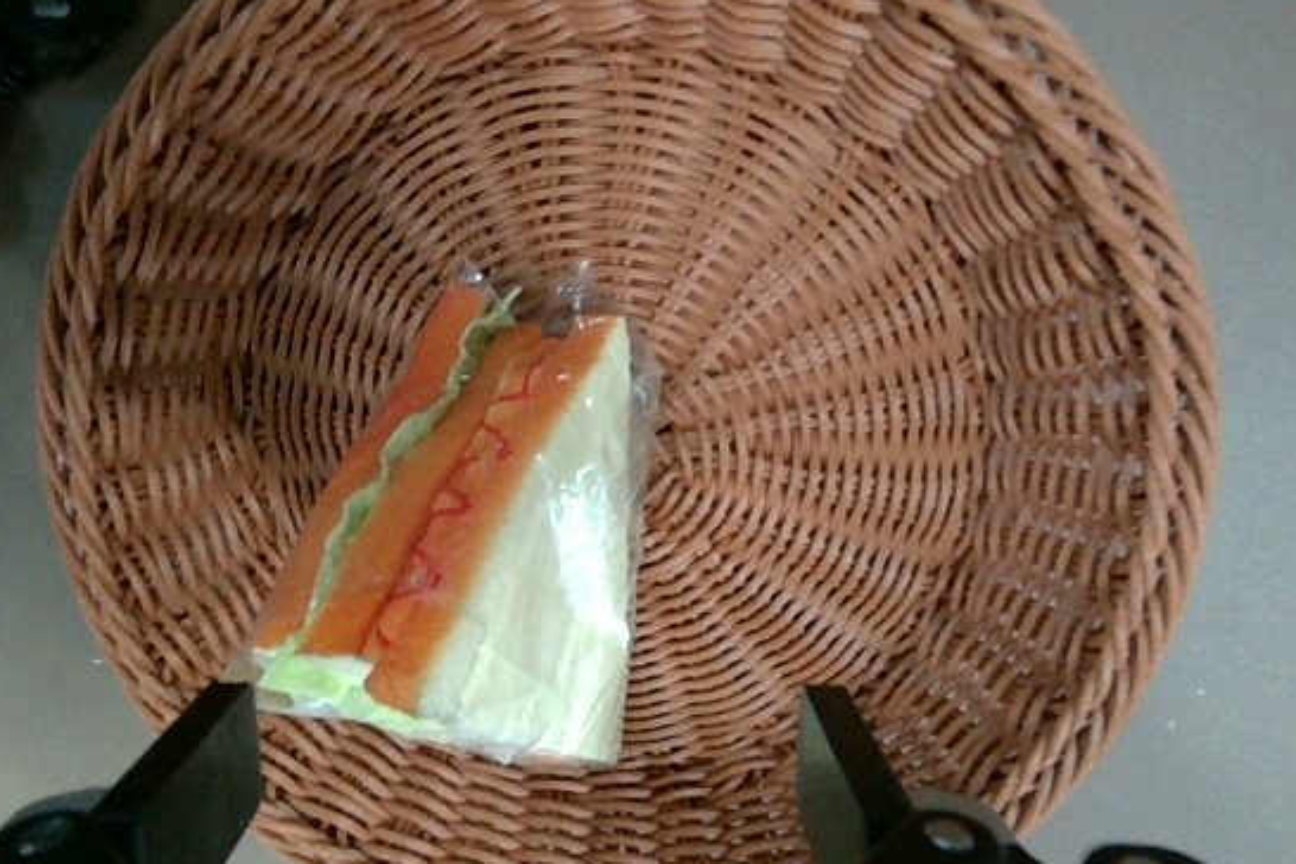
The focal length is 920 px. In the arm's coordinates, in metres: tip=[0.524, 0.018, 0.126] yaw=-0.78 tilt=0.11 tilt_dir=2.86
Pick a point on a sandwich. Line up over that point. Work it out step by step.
Sandwich: at (471, 537)
Where the gripper would land: (568, 599)
Error right in the image ≈ -0.016 m
Error up in the image ≈ 0.022 m
Image right, in the arm's axes = (cos(yaw), sin(yaw)) = (cos(-0.78), sin(-0.78)) = (0.711, -0.703)
Image up, in the arm's axes = (-sin(yaw), cos(yaw)) = (0.703, 0.711)
Move = error right × image right + error up × image up = -0.016 × (0.711, -0.703) + 0.022 × (0.703, 0.711) = (0.004, 0.027) m
Goal = tip + move = (0.524, 0.018) + (0.004, 0.027) = (0.528, 0.045) m
Length of the move = √(0.004² + 0.027²) = 0.027 m
Lined up before moving (within 0.02 m)? 0.027 ≥ 0.02, so no
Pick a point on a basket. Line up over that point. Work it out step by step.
Basket: at (953, 300)
Where the gripper would land: (568, 599)
Error right in the image ≈ 0.096 m
Error up in the image ≈ 0.059 m
Image right, in the arm's axes = (cos(yaw), sin(yaw)) = (cos(-0.78), sin(-0.78)) = (0.711, -0.703)
Image up, in the arm's axes = (-sin(yaw), cos(yaw)) = (0.703, 0.711)
Move = error right × image right + error up × image up = 0.096 × (0.711, -0.703) + 0.059 × (0.703, 0.711) = (0.110, -0.026) m
Goal = tip + move = (0.524, 0.018) + (0.110, -0.026) = (0.634, -0.008) m
Length of the move = √(0.110² + (-0.026)²) = 0.113 m
Lined up before moving (within 0.02 m)? 0.113 ≥ 0.02, so no
